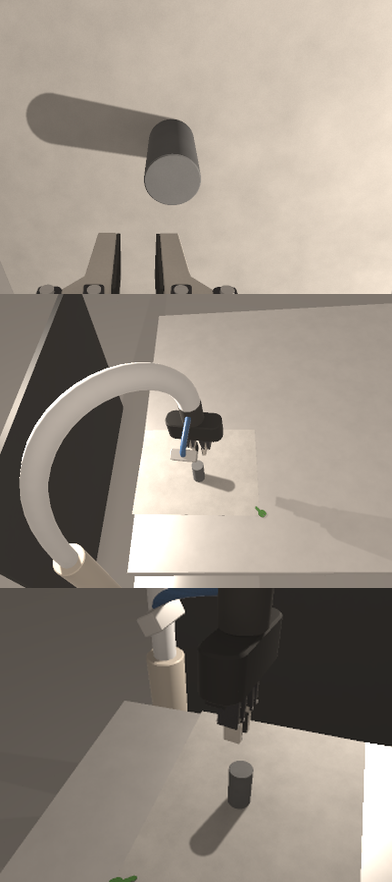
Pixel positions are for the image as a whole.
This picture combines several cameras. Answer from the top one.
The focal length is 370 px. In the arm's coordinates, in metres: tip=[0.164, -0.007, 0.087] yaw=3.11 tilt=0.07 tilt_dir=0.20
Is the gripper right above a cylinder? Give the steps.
Cylinder: at (172, 163)
Spot straight below the gripper: (147, 174)
Gap right in the image ≈ 0.015 m
Gap up in the image ≈ 0.007 m
Image right, in the arm's axes = (cos(yaw), sin(yaw)) = (cos(3.11), sin(3.11)) = (-1.000, 0.032)
Image up, in the arm's axes = (-sin(yaw), cos(yaw)) = (-0.032, -1.000)
Move = gap right × image right + gap up × image up = 0.015 × (-1.000, 0.032) + 0.007 × (-0.032, -1.000) = (-0.015, -0.007) m
New position = tip + move = (0.164, -0.007) + (-0.015, -0.007) = (0.149, -0.014) m
Length of the move = √((-0.015)² + (-0.007)²) = 0.017 m
Lined up (within 0.02 m)? 0.017 < 0.02, so yes
